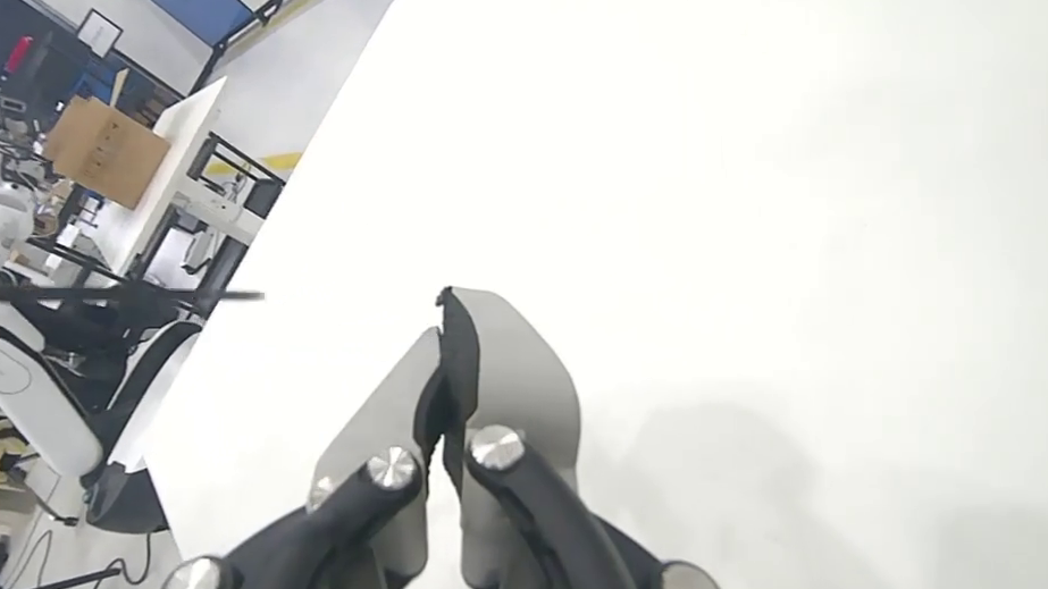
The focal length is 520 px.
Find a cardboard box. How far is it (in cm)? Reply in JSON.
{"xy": [95, 146], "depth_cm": 137.4}
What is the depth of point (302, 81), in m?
2.820
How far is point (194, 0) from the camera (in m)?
4.069
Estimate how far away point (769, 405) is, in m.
0.165
